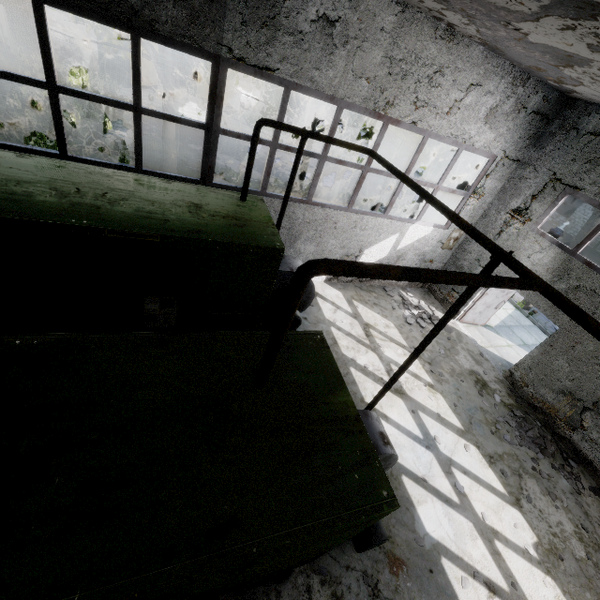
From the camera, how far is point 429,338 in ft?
15.3

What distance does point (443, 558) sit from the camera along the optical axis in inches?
202

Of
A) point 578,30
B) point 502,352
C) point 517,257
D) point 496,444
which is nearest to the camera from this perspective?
point 578,30

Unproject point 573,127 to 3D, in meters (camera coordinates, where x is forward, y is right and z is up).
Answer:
(8.03, 7.32, 4.63)

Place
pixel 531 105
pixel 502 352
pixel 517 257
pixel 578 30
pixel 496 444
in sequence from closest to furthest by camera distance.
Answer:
pixel 578 30 → pixel 496 444 → pixel 531 105 → pixel 517 257 → pixel 502 352

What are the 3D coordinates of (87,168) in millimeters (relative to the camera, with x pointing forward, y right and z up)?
(5211, -3688, 2288)

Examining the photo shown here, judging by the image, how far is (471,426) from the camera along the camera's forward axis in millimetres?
7531

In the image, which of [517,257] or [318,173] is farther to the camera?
[517,257]

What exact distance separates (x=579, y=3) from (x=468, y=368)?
27.2 ft

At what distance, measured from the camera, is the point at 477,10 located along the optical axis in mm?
4691

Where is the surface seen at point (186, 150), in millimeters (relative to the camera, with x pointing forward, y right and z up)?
(15883, -6031, 7917)

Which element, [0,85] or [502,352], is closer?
[502,352]

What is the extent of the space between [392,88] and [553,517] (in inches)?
390

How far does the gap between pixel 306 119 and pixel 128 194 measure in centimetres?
786

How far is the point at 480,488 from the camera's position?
6312 millimetres

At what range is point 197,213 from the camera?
5.22 m

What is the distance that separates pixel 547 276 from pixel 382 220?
485 cm

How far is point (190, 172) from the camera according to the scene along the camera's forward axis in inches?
552

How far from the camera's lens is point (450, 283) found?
8.89 feet

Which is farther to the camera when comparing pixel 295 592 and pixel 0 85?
pixel 0 85

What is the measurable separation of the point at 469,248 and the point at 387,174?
4631 millimetres

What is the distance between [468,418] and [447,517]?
2.75 m

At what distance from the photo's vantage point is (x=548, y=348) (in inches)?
330
